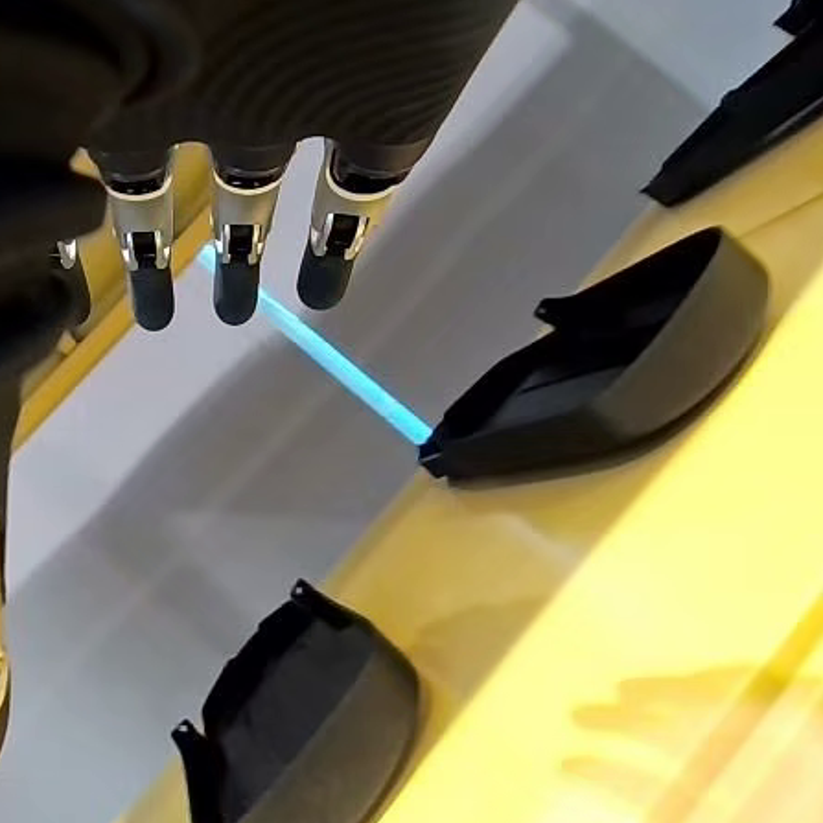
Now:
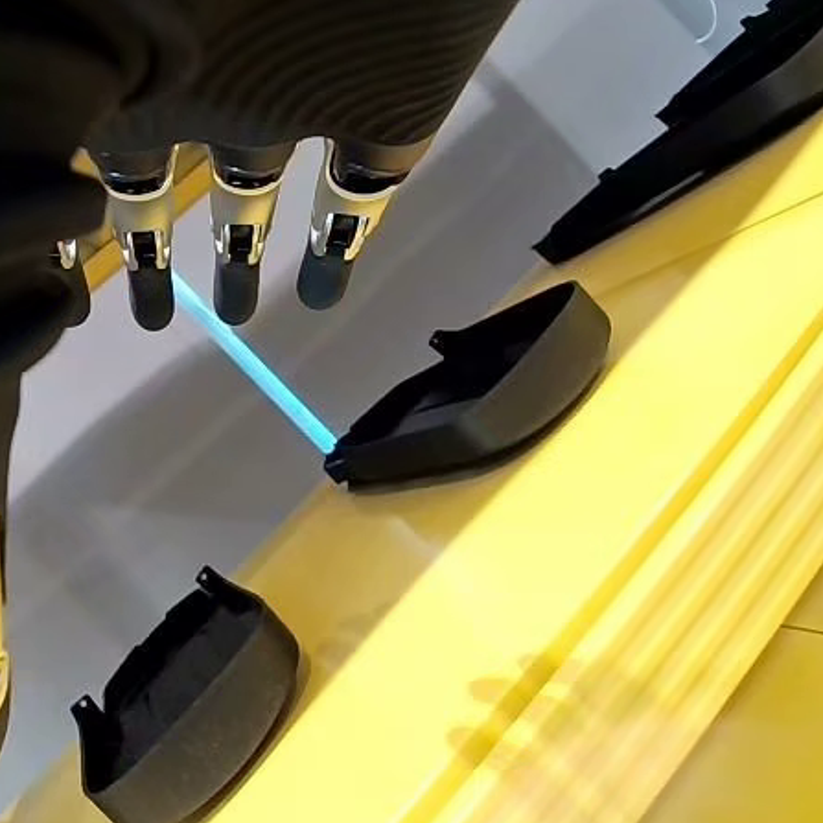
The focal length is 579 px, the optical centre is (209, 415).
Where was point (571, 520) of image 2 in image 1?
[759, 520]
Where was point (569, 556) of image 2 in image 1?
[766, 569]
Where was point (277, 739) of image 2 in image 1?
[403, 782]
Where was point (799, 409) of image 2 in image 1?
out of view
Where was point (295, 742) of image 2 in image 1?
[426, 789]
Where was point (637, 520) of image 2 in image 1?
out of view
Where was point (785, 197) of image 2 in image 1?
out of view
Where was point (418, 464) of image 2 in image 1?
[537, 455]
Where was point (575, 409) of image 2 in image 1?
[735, 378]
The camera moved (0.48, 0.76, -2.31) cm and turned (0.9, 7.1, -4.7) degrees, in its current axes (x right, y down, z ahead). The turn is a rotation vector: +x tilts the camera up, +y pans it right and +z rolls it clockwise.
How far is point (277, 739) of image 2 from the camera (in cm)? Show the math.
Match in image 1: (403, 782)
Lens distortion: small
Corrected for the turn = (403, 782) rotated by (-0.9, -7.1, 4.7) degrees = (298, 795)
Disparity in y = 795 − 739 = 56 px
Pixels from centre = 795 − 415 = 380 px
Depth = (focal length × move down − pixels from centre × move ahead) / disparity = (579 × 0.76 − 380 × (-2.31)) / 56 = (440.04 − (-877.8)) / 56 = 1317.84 / 56 = 23.5 cm
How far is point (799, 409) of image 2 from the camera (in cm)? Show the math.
Match in image 1: out of view, so can't triangulate
Depth ≈ 17.2 cm
